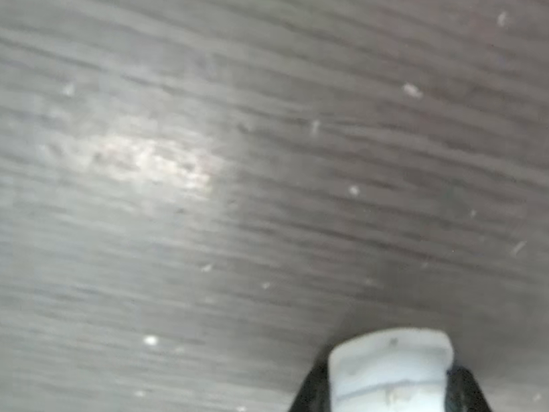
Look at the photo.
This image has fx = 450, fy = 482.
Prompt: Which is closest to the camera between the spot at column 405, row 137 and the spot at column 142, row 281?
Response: The spot at column 405, row 137.

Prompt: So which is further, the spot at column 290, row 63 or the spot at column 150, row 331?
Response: The spot at column 150, row 331.

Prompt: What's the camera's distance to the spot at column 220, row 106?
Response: ~7.4 centimeters.

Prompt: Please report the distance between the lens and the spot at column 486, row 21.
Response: ~6.0 centimeters.

